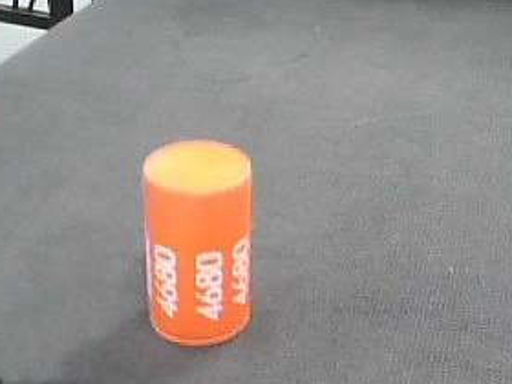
What does the orange cylinder @ x=198, y=180 measure lengthwise? Answer: 3.6 inches
How wide do my fingers need to spread to hold the orange cylinder @ x=198, y=180? Answer: 1.8 inches
what depth is the orange cylinder @ x=198, y=180 at Answer: 15.1 inches
